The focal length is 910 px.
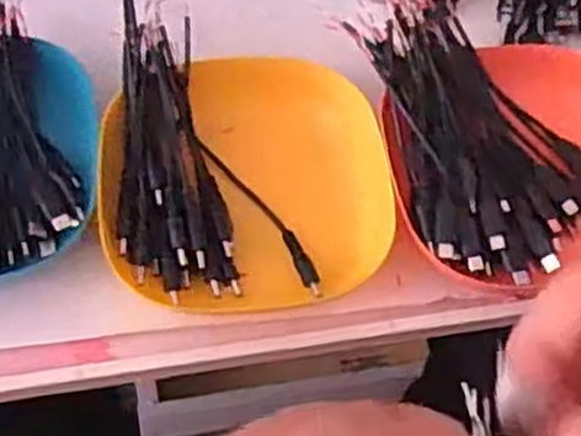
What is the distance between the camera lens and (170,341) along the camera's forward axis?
42.2cm

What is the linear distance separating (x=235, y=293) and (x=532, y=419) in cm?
21.7

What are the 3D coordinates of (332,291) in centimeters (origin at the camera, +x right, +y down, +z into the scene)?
(2.0, 3.3, 42.9)

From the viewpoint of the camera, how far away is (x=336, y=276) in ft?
1.413

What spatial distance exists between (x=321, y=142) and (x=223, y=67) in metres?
0.065

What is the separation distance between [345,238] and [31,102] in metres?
0.172

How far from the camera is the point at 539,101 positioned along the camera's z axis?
47.9cm

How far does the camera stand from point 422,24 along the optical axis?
1.524 feet

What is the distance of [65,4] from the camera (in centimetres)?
48.4

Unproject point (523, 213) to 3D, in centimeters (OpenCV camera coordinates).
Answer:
(11.1, -0.3, 43.5)

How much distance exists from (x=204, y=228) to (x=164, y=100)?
0.234ft

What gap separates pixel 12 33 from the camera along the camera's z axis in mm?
465

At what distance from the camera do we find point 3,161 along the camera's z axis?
445mm

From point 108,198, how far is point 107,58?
8.4 centimetres

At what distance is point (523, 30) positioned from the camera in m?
0.521

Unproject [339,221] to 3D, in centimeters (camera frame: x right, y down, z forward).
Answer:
(2.3, 0.1, 44.1)

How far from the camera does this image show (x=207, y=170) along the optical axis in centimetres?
45.1
